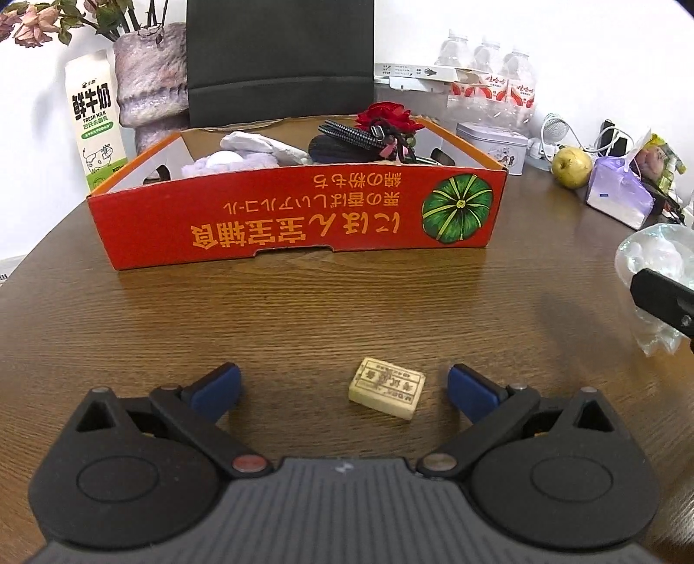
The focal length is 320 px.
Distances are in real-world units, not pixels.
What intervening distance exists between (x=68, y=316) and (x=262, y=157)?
21.7 cm

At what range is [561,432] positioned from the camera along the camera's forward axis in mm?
61

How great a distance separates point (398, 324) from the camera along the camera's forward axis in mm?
189

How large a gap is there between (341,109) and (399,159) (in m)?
0.211

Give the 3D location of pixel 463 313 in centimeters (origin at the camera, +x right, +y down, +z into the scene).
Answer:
(7.5, 1.5, 19.6)

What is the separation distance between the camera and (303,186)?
20.5cm

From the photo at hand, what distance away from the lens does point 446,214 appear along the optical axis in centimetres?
23.2

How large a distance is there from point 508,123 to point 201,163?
491 millimetres

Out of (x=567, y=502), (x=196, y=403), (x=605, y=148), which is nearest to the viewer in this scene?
(x=567, y=502)

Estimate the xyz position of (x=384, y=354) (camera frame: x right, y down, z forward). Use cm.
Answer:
(2.1, 3.5, 17.2)

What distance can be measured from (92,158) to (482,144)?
1.853 feet

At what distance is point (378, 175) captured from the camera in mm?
205

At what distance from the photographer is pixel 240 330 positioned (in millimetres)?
183

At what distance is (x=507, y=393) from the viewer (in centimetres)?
9.9

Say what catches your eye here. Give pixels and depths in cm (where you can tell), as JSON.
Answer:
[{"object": "black paper bag", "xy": [280, 57], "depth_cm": 33.4}, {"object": "purple tissue pack", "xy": [617, 199]}, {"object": "vase", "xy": [149, 91], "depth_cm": 32.0}, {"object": "wooden table", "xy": [303, 312], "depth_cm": 19.6}, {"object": "milk carton", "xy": [94, 119], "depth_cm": 30.3}, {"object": "red cardboard box", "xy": [299, 216], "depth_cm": 22.0}]

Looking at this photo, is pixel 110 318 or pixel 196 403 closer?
pixel 196 403

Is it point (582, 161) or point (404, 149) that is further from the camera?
point (582, 161)

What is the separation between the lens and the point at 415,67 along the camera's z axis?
350 mm
